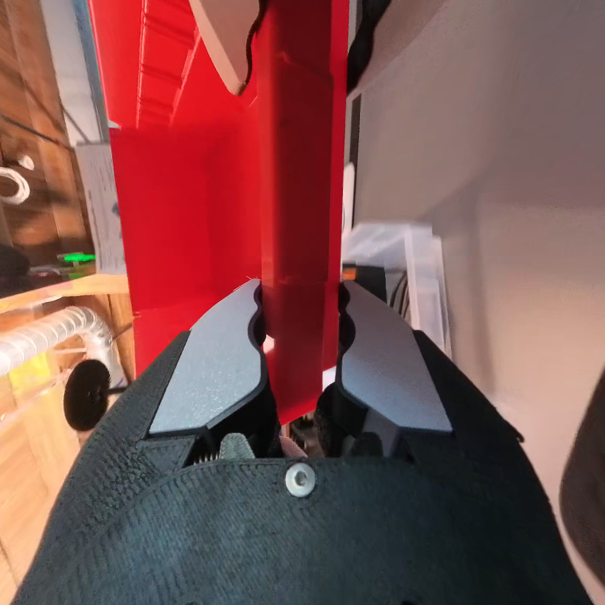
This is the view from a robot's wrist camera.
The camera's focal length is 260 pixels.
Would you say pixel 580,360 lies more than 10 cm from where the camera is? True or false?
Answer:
true
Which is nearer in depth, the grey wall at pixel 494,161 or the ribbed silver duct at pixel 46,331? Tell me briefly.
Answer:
That's the grey wall.
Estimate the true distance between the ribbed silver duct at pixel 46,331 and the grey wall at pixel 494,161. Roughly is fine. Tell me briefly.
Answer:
They're about 305 cm apart.
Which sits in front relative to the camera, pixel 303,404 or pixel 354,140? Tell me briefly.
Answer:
pixel 303,404
